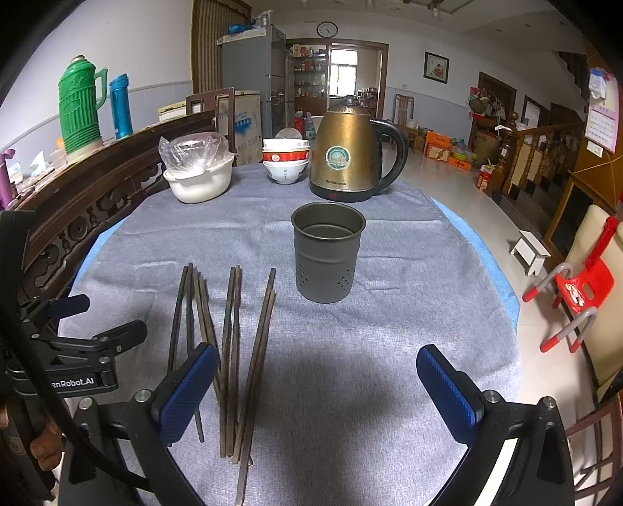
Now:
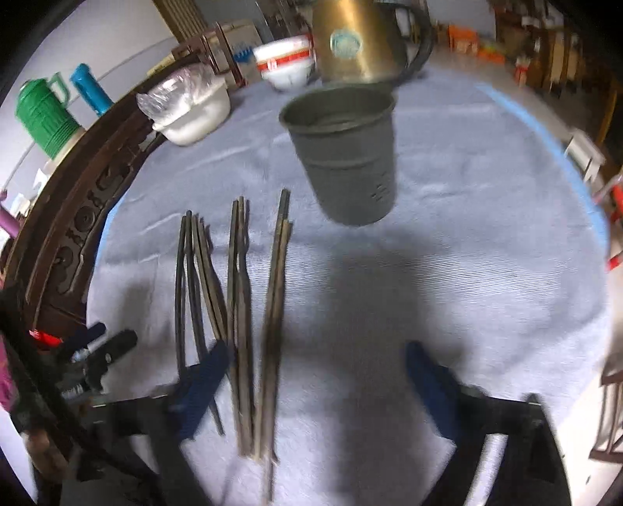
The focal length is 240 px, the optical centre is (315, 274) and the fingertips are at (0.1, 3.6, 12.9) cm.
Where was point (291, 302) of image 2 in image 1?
[271, 348]
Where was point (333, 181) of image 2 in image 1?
[313, 269]
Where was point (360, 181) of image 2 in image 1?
[331, 273]
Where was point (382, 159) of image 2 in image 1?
[349, 262]
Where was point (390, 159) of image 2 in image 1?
[354, 261]
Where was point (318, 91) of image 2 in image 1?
[317, 204]
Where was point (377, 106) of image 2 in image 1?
[354, 226]
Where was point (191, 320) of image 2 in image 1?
[186, 349]
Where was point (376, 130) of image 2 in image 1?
[350, 243]
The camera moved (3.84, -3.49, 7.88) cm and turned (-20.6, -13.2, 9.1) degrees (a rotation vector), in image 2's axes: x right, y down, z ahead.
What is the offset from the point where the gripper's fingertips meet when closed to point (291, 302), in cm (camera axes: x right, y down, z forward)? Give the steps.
Match in image 1: (271, 348)
Lens distortion: too large to triangulate
Depth ~ 18.9 cm
Right of the camera = (x - centre x) * depth / focal length = (291 - 315) * 18.9 / 240 = -1.9 cm
Down from the camera = (y - centre y) * depth / focal length = (302 - 274) * 18.9 / 240 = 2.2 cm
From the fingertips = (right, down, depth) - fingertips = (-1.9, 2.2, 18.9) - (0.1, 3.6, 12.9) = (-2.0, -1.4, 6.0) cm
Would the fingertips close on that exact spot? no
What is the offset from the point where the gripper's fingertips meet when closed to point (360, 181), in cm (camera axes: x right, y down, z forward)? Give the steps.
Match in image 1: (331, 273)
Lens distortion: too large to triangulate
Depth ~ 15.9 cm
Right of the camera ~ 3.2 cm
Down from the camera ~ -6.6 cm
From the fingertips = (right, down, depth) - fingertips = (3.2, -6.6, 15.9) - (0.1, 3.6, 12.9) = (3.1, -10.2, 3.0) cm
Would the fingertips close on that exact spot? no
